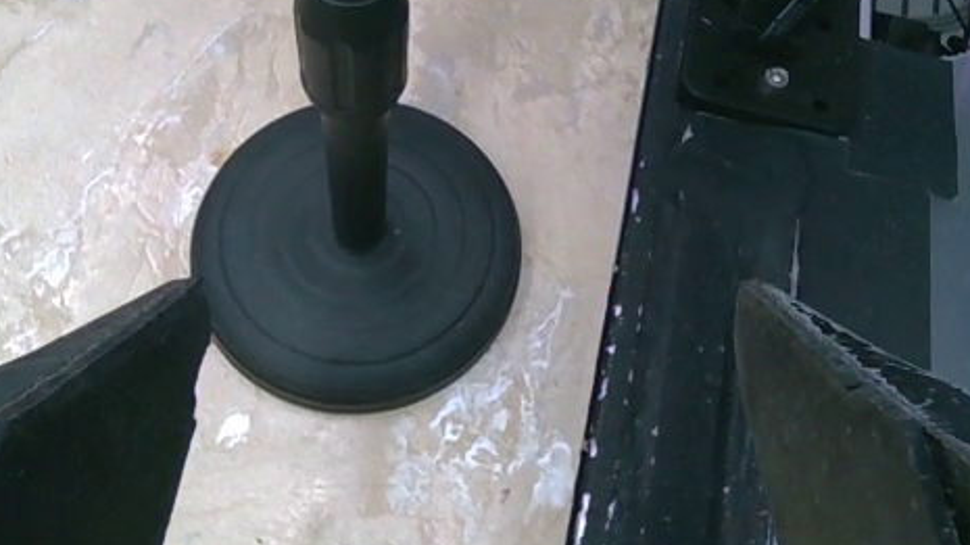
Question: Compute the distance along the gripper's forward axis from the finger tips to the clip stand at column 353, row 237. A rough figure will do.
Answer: ~9 cm

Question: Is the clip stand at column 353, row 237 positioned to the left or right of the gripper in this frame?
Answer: left

